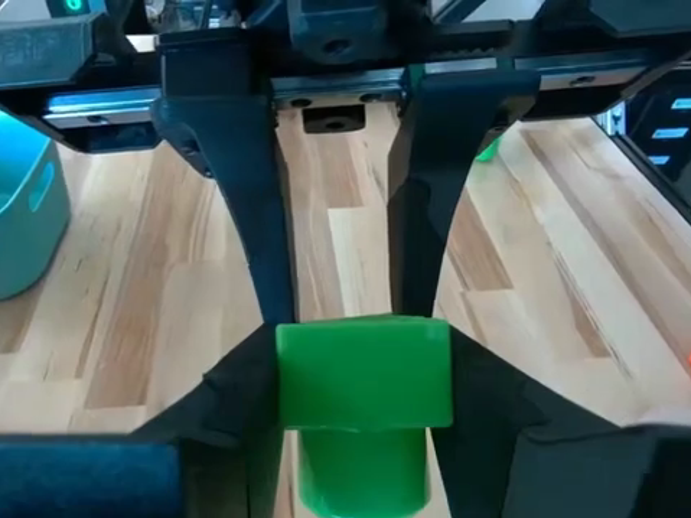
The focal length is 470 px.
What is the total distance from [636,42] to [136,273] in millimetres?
334

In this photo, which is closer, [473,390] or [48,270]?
[473,390]

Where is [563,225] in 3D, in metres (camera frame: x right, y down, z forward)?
(0.188, -0.029, 0.419)

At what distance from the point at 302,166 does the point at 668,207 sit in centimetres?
34.0

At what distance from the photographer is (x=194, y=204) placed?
0.41m

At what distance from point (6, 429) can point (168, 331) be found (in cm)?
10.9

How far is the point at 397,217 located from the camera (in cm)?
13.9

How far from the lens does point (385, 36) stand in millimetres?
121

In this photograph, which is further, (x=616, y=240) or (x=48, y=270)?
(x=616, y=240)

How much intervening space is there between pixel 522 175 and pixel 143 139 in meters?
0.40

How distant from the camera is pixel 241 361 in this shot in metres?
0.08

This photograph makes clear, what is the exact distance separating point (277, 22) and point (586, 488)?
115 mm

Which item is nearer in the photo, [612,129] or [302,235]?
[302,235]

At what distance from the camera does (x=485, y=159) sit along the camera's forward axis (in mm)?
482

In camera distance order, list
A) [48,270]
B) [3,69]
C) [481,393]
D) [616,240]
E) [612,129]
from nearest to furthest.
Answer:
1. [481,393]
2. [3,69]
3. [48,270]
4. [616,240]
5. [612,129]

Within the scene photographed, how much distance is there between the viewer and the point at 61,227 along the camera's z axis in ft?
1.19

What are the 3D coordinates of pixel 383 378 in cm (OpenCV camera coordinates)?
(0.6, 2.1, 8.2)

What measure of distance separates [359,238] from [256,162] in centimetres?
27.1

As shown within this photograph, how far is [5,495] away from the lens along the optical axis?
0.03m

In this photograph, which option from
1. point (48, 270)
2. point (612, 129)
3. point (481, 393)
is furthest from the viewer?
point (612, 129)

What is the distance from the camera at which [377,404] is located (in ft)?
0.27

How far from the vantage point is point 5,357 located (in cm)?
29.4

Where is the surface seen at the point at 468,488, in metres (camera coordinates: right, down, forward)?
(0.020, 0.038, 0.077)
